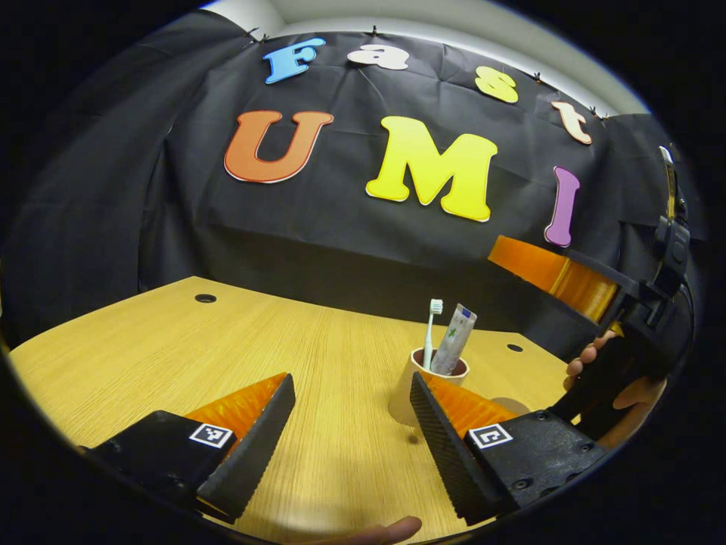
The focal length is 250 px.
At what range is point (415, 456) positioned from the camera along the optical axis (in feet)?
0.567

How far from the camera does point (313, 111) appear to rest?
1.775ft

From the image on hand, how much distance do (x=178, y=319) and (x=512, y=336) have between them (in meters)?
0.864

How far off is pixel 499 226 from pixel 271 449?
71.0 cm

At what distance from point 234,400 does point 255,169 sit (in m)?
0.633

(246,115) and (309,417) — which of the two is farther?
(246,115)

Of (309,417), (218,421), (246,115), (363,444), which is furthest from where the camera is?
(246,115)

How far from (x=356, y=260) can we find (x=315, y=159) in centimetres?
32.3

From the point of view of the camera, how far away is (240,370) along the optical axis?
261 mm

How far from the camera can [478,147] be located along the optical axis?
560mm

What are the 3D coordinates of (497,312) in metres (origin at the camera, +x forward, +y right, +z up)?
(0.657, 0.416, -0.139)

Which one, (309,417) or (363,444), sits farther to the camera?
(309,417)

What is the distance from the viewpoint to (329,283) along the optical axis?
619 millimetres

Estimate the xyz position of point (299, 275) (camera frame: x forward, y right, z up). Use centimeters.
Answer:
(60.8, -16.5, -0.9)

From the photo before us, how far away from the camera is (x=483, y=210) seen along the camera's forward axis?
58.6 centimetres

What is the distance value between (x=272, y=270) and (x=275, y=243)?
8.1cm

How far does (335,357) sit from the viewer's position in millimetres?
369

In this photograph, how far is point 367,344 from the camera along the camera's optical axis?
17.76 inches

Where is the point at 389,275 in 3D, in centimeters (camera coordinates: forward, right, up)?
(61.9, 6.9, -0.8)

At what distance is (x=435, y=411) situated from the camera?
0.095m

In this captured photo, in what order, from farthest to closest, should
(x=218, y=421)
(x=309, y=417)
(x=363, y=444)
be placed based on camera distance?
1. (x=309, y=417)
2. (x=363, y=444)
3. (x=218, y=421)

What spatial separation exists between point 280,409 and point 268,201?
22.67 inches

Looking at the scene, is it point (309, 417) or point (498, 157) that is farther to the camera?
point (498, 157)
